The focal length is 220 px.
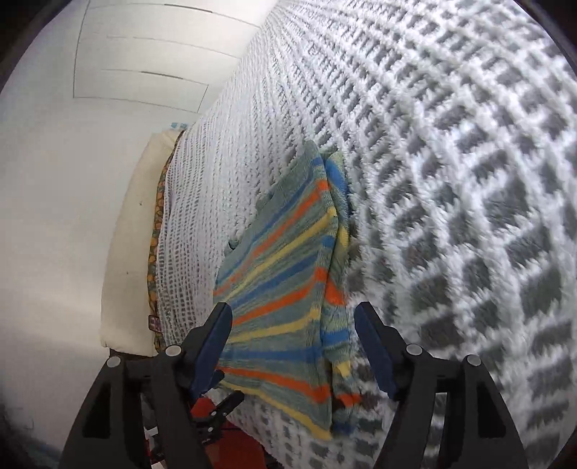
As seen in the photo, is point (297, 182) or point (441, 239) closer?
point (441, 239)

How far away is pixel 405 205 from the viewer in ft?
0.41

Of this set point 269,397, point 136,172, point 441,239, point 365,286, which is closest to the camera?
point 441,239

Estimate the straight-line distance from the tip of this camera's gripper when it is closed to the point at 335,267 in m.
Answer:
0.06

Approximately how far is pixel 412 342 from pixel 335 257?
0.294 feet

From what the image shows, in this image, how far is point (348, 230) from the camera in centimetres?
17.2

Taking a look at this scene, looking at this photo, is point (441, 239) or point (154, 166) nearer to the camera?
point (441, 239)

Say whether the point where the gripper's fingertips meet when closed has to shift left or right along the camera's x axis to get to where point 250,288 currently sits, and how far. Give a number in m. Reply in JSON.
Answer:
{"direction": "left", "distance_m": 0.059}

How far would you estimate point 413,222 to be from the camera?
118 mm

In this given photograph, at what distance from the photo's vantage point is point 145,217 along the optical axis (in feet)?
3.67

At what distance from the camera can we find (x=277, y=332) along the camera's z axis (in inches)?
8.81

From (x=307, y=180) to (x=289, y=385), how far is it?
209 mm

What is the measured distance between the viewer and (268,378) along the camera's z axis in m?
0.23

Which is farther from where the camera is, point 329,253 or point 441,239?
point 329,253

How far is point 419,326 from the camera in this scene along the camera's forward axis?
103mm

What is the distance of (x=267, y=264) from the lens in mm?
273

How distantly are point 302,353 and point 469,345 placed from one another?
0.14 m

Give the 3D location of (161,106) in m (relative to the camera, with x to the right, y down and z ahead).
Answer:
(-1.539, -1.655, 1.880)

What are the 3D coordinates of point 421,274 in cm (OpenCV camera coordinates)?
(7.3, 1.6, 10.9)

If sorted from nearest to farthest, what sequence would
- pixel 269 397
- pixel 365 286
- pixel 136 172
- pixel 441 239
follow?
pixel 441 239 → pixel 365 286 → pixel 269 397 → pixel 136 172

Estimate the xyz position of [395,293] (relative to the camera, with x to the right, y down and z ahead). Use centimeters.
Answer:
(6.3, 2.8, 12.3)

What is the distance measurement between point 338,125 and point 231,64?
7.972 feet

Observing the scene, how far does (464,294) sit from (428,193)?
6.1 centimetres

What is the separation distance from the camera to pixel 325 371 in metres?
0.15

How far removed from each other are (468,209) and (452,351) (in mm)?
73

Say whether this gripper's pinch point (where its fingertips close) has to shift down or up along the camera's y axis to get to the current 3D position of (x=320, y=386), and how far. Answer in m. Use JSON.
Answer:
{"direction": "down", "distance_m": 0.076}

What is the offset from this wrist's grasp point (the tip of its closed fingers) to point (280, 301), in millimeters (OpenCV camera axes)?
(-13, 22, 101)
